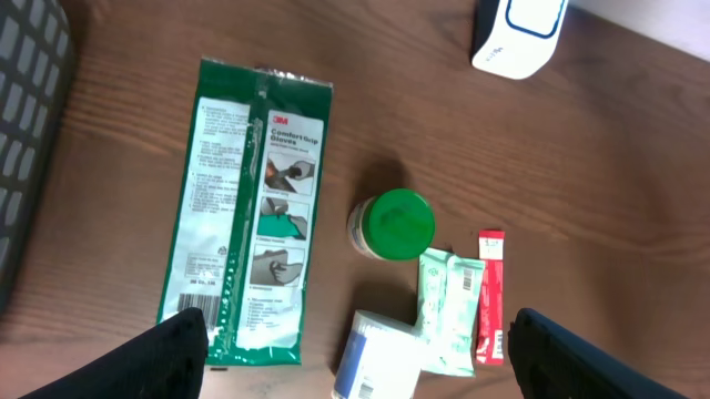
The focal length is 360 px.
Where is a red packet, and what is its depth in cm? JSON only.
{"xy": [489, 350], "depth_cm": 41.9}
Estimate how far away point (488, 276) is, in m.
0.435
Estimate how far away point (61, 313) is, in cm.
32.3
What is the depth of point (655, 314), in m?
0.504
